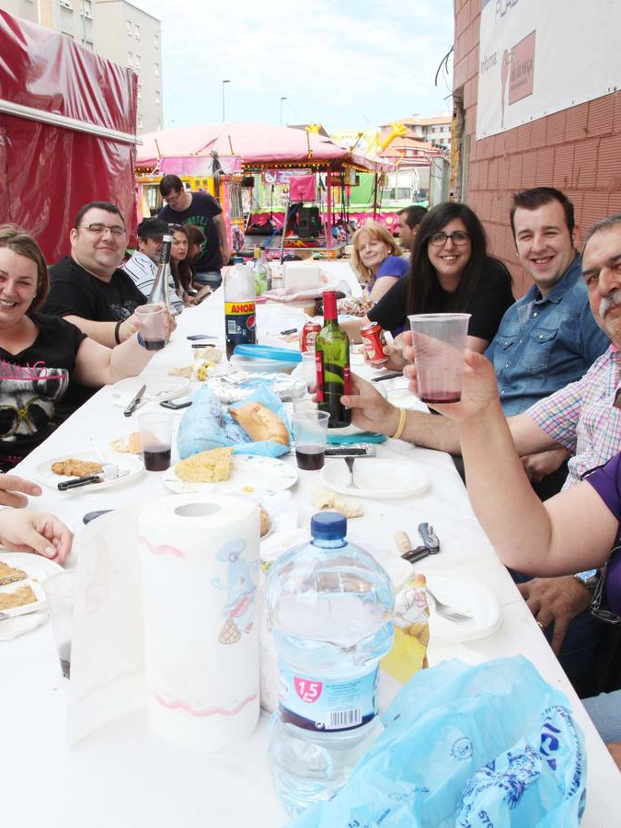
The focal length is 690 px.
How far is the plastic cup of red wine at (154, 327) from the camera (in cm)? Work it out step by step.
Opposite edges: (152, 303), (152, 351)
Physical size ≈ 20.0 cm
Apparent size = 351 - 303 = 48 px
Depth = focal length · physical size / apparent size = 690 · 20.0 / 48 = 287.5 cm
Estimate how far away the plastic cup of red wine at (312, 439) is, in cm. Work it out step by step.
Opposite edges: (311, 407), (308, 470)
Physical size ≈ 18.6 cm
Apparent size = √((311 - 308)² + (470 - 407)²) = 63 px
Depth = focal length · physical size / apparent size = 690 · 18.6 / 63 = 203.7 cm
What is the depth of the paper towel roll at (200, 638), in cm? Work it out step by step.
Opposite edges: (198, 495), (204, 750)
Physical size ≈ 32.4 cm
Apparent size = √((204 - 198)² + (750 - 495)²) = 255 px
Depth = focal length · physical size / apparent size = 690 · 32.4 / 255 = 87.7 cm
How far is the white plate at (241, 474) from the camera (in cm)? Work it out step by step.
Opposite edges: (164, 474), (298, 474)
Physical size ≈ 37.5 cm
Apparent size = 298 - 164 = 134 px
Depth = focal length · physical size / apparent size = 690 · 37.5 / 134 = 193.1 cm
